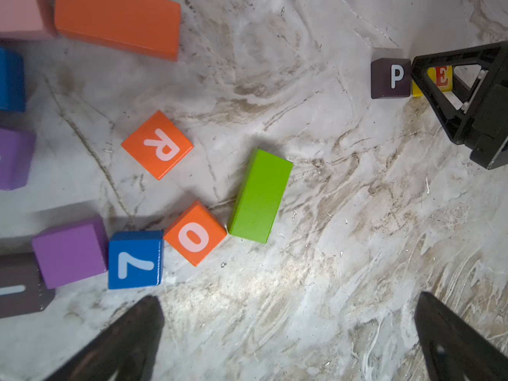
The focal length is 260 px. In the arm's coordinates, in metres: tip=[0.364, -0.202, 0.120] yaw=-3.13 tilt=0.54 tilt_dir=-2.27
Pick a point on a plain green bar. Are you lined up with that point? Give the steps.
Plain green bar: pixel (268, 170)
Going straight down, the gripper lands at: (241, 228)
Offset right in the image ≈ 0.018 m
Offset up in the image ≈ 0.038 m
Image right, in the arm's axes = (cos(yaw), sin(yaw)) = (cos(-3.13), sin(-3.13)) = (-1.000, -0.012)
Image up, in the arm's axes = (-sin(yaw), cos(yaw)) = (0.012, -1.000)
Move = offset right · image right + offset up · image up = 0.018 · (-1.000, -0.012) + 0.038 · (0.012, -1.000) = (-0.018, -0.038) m
Target = tip + move = (0.364, -0.202) + (-0.018, -0.038) = (0.346, -0.240) m
Distance to move = √((-0.018)² + (-0.038)²) = 0.042 m
Lined up (within 0.02 m)? 0.042 ≥ 0.02, so no
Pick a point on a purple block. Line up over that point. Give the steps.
Purple block: pixel (71, 247)
Going straight down, the gripper lands at: (241, 228)
Offset right in the image ≈ -0.098 m
Offset up in the image ≈ 0.000 m
Image right, in the arm's axes = (cos(yaw), sin(yaw)) = (cos(-3.13), sin(-3.13)) = (-1.000, -0.012)
Image up, in the arm's axes = (-sin(yaw), cos(yaw)) = (0.012, -1.000)
Move = offset right · image right + offset up · image up = -0.098 · (-1.000, -0.012) + 0.000 · (0.012, -1.000) = (0.098, 0.001) m
Target = tip + move = (0.364, -0.202) + (0.098, 0.001) = (0.462, -0.201) m
Distance to move = √(0.098² + 0.001²) = 0.098 m
Lined up already (within 0.02 m)? 0.098 ≥ 0.02, so no
